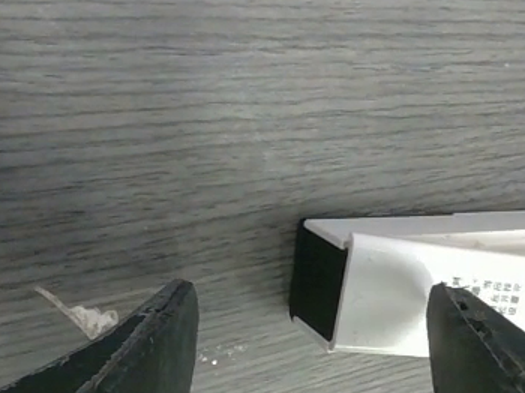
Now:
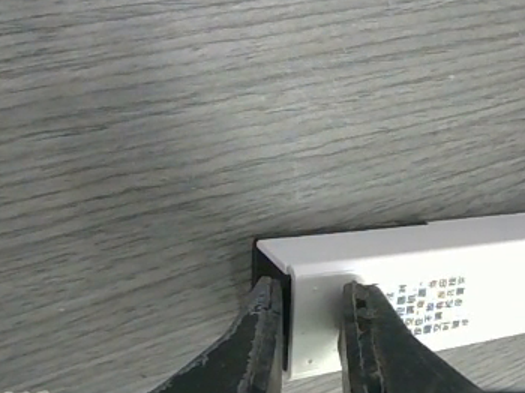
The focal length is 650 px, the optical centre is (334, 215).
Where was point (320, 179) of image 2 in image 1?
[387, 140]
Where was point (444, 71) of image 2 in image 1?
[501, 58]
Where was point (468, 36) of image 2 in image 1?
[524, 31]
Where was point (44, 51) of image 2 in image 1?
out of view
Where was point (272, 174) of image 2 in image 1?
[349, 127]
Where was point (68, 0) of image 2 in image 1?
out of view
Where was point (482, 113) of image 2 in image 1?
out of view
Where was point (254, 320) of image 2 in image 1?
on the gripper
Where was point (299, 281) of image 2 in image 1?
moved
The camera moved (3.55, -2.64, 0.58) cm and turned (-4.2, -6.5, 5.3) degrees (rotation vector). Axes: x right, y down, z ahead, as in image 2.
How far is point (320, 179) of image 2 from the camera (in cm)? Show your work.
Same point in image 1: (387, 140)
Lens distortion: small
Corrected for the turn = (387, 140) rotated by (4.2, 6.5, -5.3) degrees = (454, 81)
Disparity in x = 454 - 320 = 134 px
Pixels from centre = 454 - 334 = 120 px
Depth = (focal length * move right - pixels from centre * move ahead) / disparity = (650 * 3.55 - 120 * 0.58) / 134 = (2307.5 - 69.6) / 134 = 2237.9 / 134 = 16.7 cm
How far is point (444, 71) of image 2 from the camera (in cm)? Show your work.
Same point in image 1: (501, 58)
Lens distortion: small
Corrected for the turn = (501, 58) rotated by (4.2, 6.5, -5.3) degrees = (568, -19)
Disparity in x = 568 - 444 = 124 px
Pixels from centre = 568 - 334 = 234 px
Depth = (focal length * move right - pixels from centre * move ahead) / disparity = (650 * 3.55 - 234 * 0.58) / 124 = (2307.5 - 135.72) / 124 = 2171.78 / 124 = 17.5 cm
